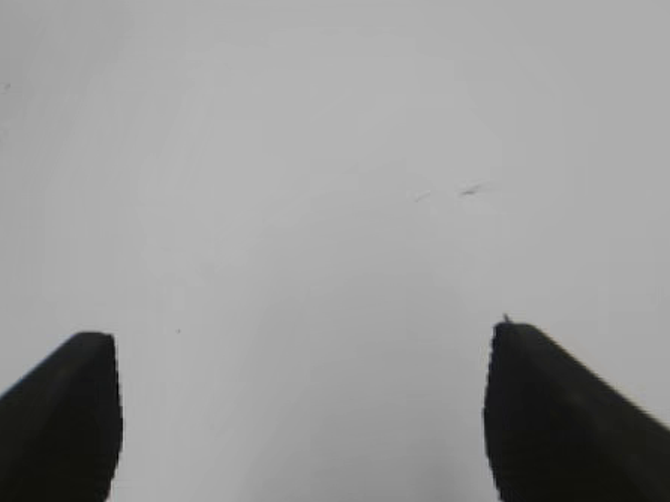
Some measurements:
What's the camera depth reading for the surface at (165, 191)?
a. 18.0 centimeters
b. 65.0 centimeters
c. 9.5 centimeters
d. 34.2 centimeters
d
Let me know the depth of the surface at (600, 182).
a. 35.0 centimeters
b. 51.2 centimeters
c. 75.0 centimeters
a
Tell me how far it is between the surface at (197, 384) and the surface at (600, 182).
a. 20.7 centimeters
b. 36.2 centimeters
a
